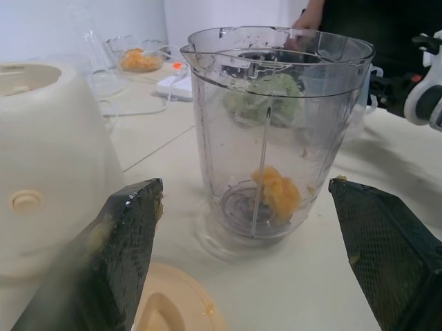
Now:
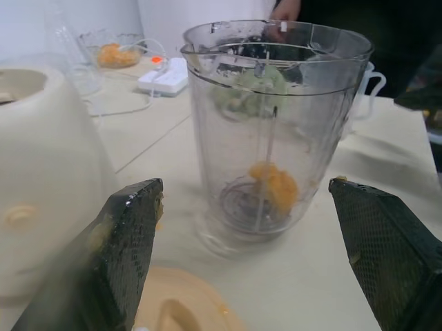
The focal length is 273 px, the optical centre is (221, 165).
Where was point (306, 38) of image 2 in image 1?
[313, 46]
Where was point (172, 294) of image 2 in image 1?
[161, 289]
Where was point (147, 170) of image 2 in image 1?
[155, 170]
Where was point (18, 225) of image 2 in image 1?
[23, 208]
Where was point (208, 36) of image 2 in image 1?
[216, 40]
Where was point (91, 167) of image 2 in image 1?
[95, 160]
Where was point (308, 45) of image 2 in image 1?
[315, 52]
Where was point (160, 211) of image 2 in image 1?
on the gripper
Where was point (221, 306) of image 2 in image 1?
[209, 306]
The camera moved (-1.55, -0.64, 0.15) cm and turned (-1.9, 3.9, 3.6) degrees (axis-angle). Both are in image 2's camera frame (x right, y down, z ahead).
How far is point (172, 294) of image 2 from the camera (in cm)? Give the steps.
In image 1: (161, 289)
Lens distortion: small
With the camera's turn undone = (161, 289) rotated by (1.9, -3.9, -3.6) degrees = (150, 284)
Disparity in x = 150 − 172 = -22 px
Pixels from centre = 150 − 221 = -71 px
Depth = (focal length × move right − pixels from centre × move ahead) ÷ disparity = (273 × (-1.55) − (-71) × 0.15) ÷ (-22) = (-423.15 − (-10.65)) ÷ (-22) = -412.5 ÷ (-22) = 18.8 cm
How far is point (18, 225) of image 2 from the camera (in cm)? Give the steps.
In image 1: (23, 208)
Lens distortion: too large to triangulate
Depth by eye ≈ 18.5 cm
